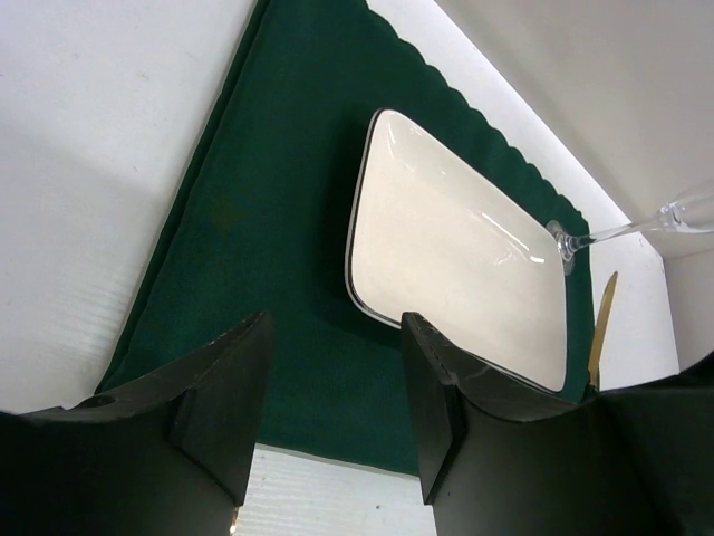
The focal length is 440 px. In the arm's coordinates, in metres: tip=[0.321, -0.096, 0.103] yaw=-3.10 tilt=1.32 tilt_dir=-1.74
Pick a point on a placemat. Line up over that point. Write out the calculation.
Placemat: at (253, 237)
Where the gripper would land: (230, 358)
Error right in the image ≈ 0.005 m
Error up in the image ≈ 0.066 m
Image right, in the arm's axes = (cos(yaw), sin(yaw)) = (cos(-3.10), sin(-3.10)) = (-0.999, -0.042)
Image up, in the arm's axes = (-sin(yaw), cos(yaw)) = (0.042, -0.999)
Move = error right · image right + error up · image up = 0.005 · (-0.999, -0.042) + 0.066 · (0.042, -0.999) = (-0.002, -0.066) m
Target = tip + move = (0.321, -0.096) + (-0.002, -0.066) = (0.319, -0.162) m
Distance to move = √((-0.002)² + (-0.066)²) = 0.066 m
Lined up already (within 0.02 m)? 0.066 ≥ 0.02, so no
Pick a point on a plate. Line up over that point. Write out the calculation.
Plate: at (442, 248)
Where the gripper would land: (230, 358)
Error right in the image ≈ 0.157 m
Error up in the image ≈ 0.099 m
Image right, in the arm's axes = (cos(yaw), sin(yaw)) = (cos(-3.10), sin(-3.10)) = (-0.999, -0.042)
Image up, in the arm's axes = (-sin(yaw), cos(yaw)) = (0.042, -0.999)
Move = error right · image right + error up · image up = 0.157 · (-0.999, -0.042) + 0.099 · (0.042, -0.999) = (-0.153, -0.105) m
Target = tip + move = (0.321, -0.096) + (-0.153, -0.105) = (0.168, -0.201) m
Distance to move = √((-0.153)² + (-0.105)²) = 0.186 m
Lined up already (within 0.02 m)? 0.186 ≥ 0.02, so no
